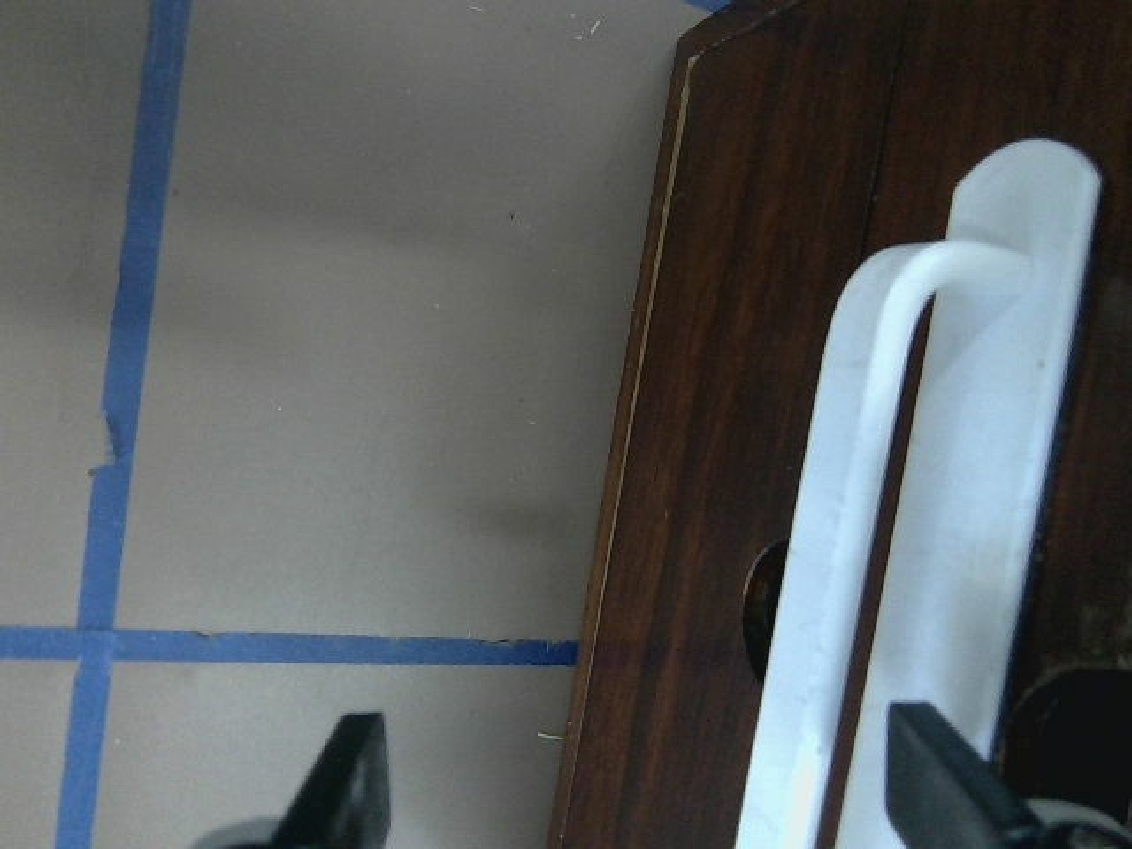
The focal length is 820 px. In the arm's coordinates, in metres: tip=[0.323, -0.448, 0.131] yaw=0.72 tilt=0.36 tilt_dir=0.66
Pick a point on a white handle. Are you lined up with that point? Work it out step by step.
White handle: at (1003, 275)
Going straight down, the gripper lands at: (468, 552)
Error right in the image ≈ 0.055 m
Error up in the image ≈ 0.086 m
Image right, in the arm's axes = (cos(yaw), sin(yaw)) = (cos(0.72), sin(0.72)) = (0.752, 0.659)
Image up, in the arm's axes = (-sin(yaw), cos(yaw)) = (-0.659, 0.752)
Move = error right · image right + error up · image up = 0.055 · (0.752, 0.659) + 0.086 · (-0.659, 0.752) = (-0.015, 0.101) m
New position = tip + move = (0.323, -0.448) + (-0.015, 0.101) = (0.308, -0.347) m
Distance to move = √((-0.015)² + 0.101²) = 0.102 m
Lined up (within 0.02 m)? 0.102 ≥ 0.02, so no
